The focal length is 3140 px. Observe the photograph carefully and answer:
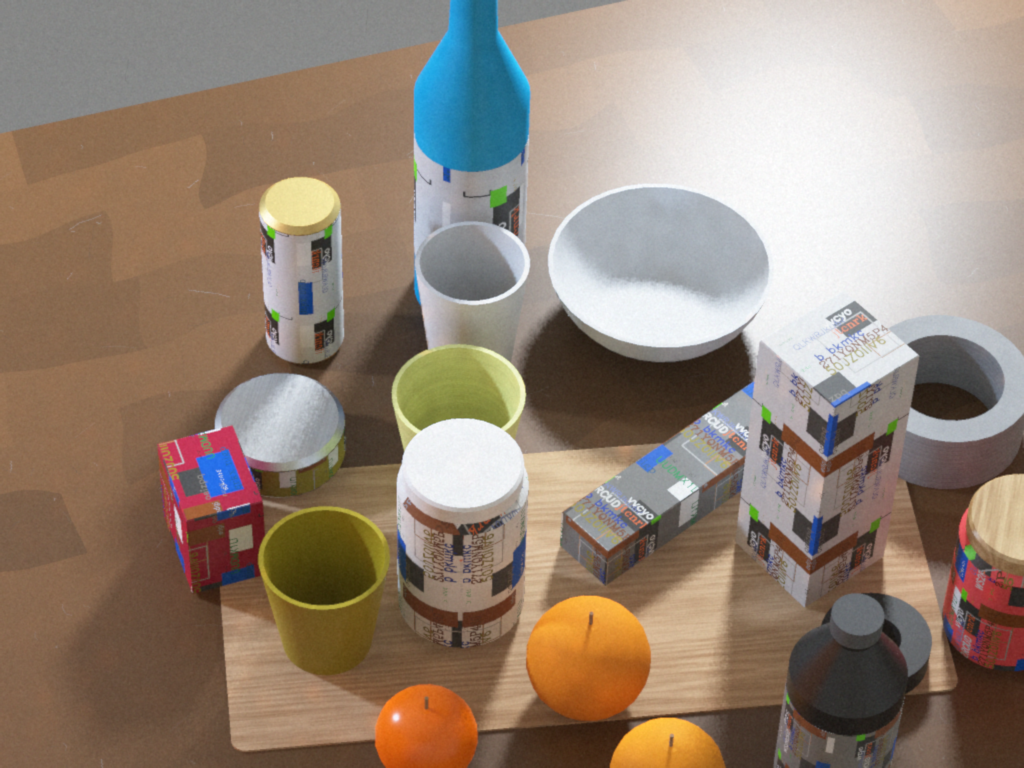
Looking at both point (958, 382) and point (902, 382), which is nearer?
point (902, 382)

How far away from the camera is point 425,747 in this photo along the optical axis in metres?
1.870

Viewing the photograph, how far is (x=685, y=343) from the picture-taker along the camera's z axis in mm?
2088

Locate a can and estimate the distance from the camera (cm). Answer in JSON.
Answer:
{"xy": [286, 432], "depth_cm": 204.9}

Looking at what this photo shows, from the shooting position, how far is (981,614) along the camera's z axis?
6.361 feet

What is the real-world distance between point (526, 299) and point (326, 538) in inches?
11.79

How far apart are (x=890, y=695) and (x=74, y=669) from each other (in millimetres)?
516

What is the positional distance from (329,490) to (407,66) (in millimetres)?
413

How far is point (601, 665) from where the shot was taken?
1.895 meters

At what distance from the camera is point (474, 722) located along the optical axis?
1.894 meters

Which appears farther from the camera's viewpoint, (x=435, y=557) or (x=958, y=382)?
(x=958, y=382)

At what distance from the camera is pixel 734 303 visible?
216.4 cm

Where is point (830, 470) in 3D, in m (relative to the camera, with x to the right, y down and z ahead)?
(0.193, 0.053, 1.908)

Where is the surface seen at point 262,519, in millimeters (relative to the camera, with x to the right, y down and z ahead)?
(-157, 85, 1972)

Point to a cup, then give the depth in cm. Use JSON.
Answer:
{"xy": [323, 575], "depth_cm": 197.9}

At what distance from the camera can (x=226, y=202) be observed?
223.8 centimetres

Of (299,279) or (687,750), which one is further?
(299,279)

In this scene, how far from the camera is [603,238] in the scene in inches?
86.17

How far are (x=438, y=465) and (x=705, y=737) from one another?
0.229m
